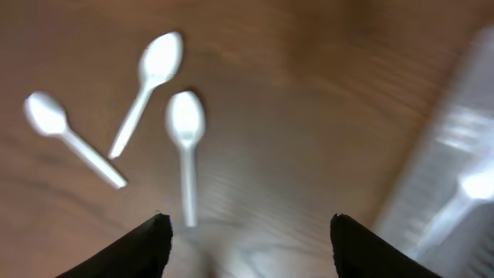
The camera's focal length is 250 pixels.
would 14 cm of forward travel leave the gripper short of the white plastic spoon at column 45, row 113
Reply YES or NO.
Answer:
YES
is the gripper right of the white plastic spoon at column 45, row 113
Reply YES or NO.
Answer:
YES
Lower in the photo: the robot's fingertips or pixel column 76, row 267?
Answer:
pixel column 76, row 267
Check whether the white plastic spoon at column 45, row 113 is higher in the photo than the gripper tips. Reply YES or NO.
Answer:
YES
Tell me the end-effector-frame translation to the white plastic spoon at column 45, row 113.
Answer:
left 26.2 cm, then down 3.7 cm, then forward 22.9 cm
